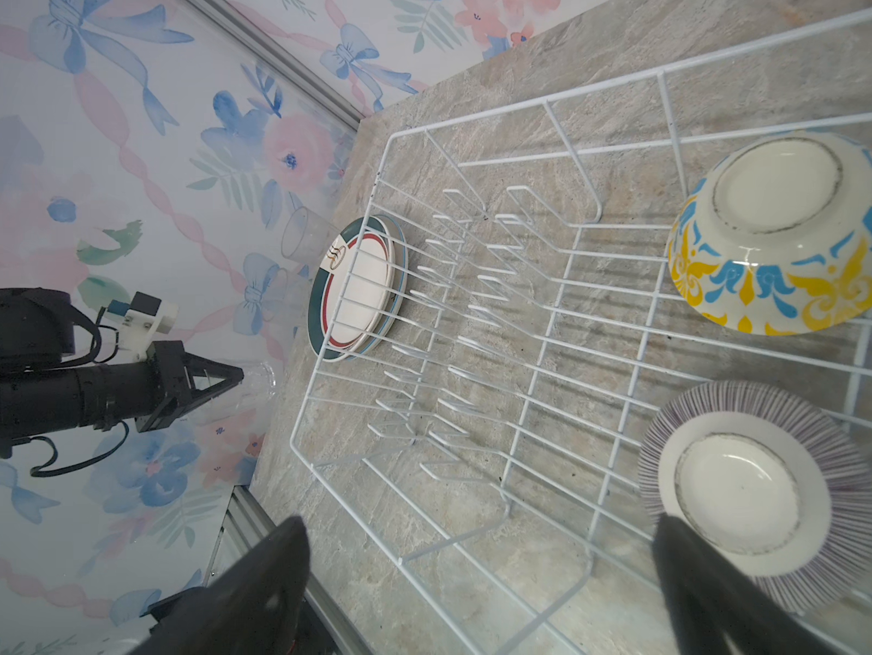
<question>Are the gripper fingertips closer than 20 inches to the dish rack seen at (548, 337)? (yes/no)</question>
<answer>Yes.</answer>
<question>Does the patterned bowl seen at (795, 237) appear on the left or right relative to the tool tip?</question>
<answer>Right.</answer>
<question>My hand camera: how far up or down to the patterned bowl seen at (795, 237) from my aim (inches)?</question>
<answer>Up: 1.7 inches.</answer>
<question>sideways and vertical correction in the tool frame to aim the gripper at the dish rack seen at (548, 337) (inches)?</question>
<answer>Right: 2.6 inches, then down: 3.0 inches.</answer>
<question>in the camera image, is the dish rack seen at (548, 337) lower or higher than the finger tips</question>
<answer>Higher.</answer>
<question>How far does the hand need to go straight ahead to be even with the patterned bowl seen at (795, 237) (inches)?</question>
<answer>4.7 inches.</answer>
